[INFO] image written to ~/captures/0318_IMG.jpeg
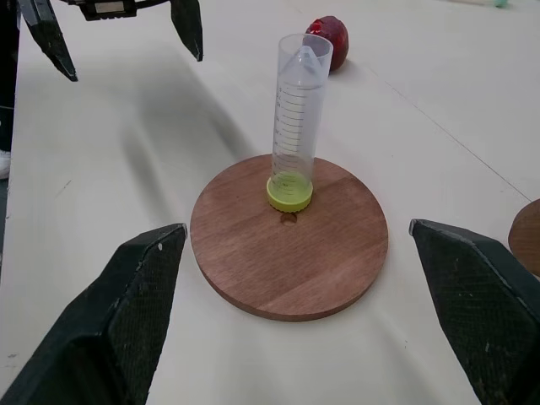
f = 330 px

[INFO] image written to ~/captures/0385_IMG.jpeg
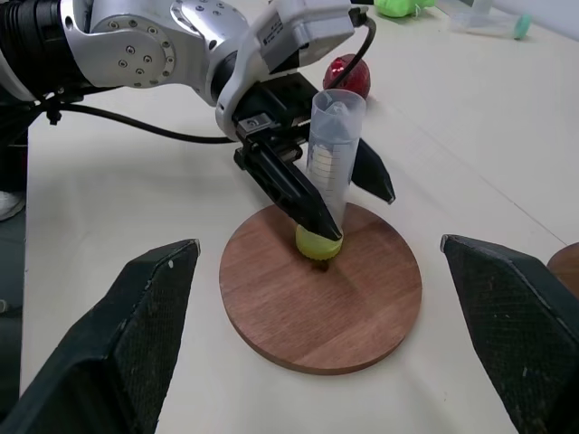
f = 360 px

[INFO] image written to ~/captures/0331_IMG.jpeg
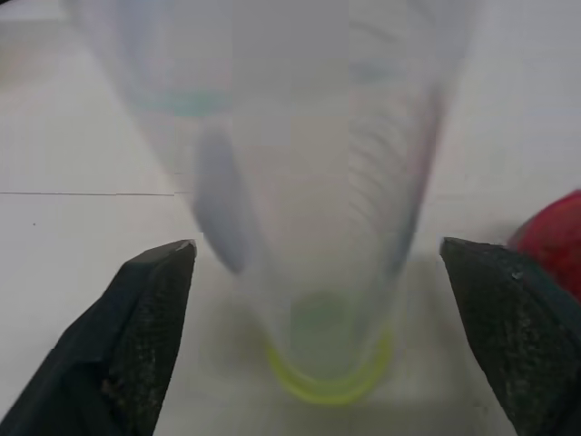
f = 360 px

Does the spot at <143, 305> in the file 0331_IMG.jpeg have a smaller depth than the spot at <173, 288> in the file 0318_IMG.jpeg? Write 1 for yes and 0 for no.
1
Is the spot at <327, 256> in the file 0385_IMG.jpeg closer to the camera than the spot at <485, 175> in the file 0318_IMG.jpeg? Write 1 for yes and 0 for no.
1
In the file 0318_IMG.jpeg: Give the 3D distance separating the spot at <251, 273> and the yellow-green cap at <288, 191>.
around 6.1 centimetres
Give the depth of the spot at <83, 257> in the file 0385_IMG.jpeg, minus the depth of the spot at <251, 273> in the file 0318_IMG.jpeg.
5.8 centimetres
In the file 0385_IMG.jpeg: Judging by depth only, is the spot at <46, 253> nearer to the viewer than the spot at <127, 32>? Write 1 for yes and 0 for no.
0
